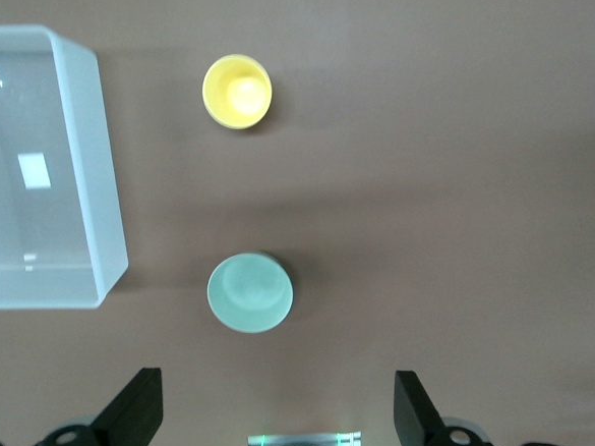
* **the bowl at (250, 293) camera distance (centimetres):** 60.5
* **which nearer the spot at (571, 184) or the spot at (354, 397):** spot at (571, 184)
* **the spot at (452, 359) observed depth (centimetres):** 63.8
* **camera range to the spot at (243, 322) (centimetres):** 59.0
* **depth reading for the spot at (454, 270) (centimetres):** 59.0
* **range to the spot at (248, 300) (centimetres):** 60.6
